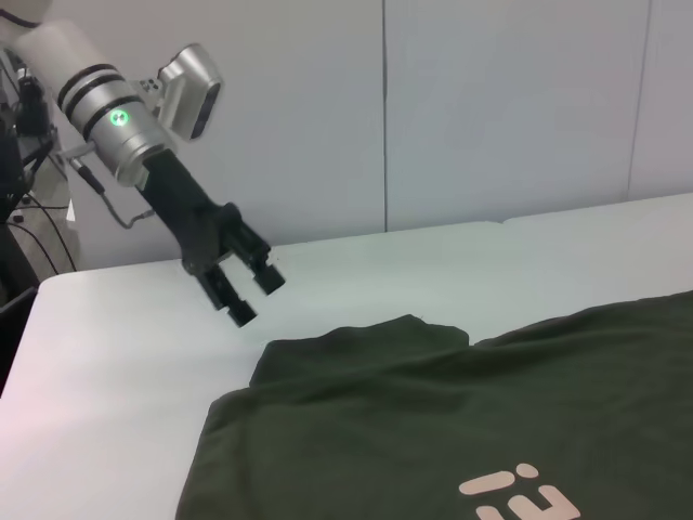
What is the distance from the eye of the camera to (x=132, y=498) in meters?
0.423

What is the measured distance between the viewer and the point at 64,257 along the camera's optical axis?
1.795m

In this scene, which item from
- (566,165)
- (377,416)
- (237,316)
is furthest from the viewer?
(566,165)

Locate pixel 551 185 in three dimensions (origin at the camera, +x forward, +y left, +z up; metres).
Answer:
(0.978, -0.295, 0.114)

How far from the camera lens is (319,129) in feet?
2.787

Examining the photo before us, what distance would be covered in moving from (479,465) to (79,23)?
633mm

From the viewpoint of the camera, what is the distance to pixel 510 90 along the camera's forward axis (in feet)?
2.964

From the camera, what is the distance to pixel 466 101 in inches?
35.06

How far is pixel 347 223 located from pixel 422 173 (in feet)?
0.415

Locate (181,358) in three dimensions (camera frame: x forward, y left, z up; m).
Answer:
(0.593, 0.154, -0.086)

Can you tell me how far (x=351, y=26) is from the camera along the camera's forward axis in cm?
81.3

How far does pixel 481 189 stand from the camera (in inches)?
37.22

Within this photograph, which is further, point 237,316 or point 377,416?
point 237,316

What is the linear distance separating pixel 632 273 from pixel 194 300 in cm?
48.7

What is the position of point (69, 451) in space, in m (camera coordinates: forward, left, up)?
(0.471, 0.201, -0.134)

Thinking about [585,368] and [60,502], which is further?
[585,368]

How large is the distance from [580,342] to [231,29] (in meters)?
0.526

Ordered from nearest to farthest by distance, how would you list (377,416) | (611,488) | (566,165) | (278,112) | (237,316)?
(611,488)
(377,416)
(237,316)
(278,112)
(566,165)

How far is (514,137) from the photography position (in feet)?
3.055

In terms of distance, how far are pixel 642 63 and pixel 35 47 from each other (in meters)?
0.798

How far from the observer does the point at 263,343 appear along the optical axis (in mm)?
613

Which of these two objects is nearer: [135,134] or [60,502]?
[60,502]

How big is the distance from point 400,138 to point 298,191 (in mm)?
155
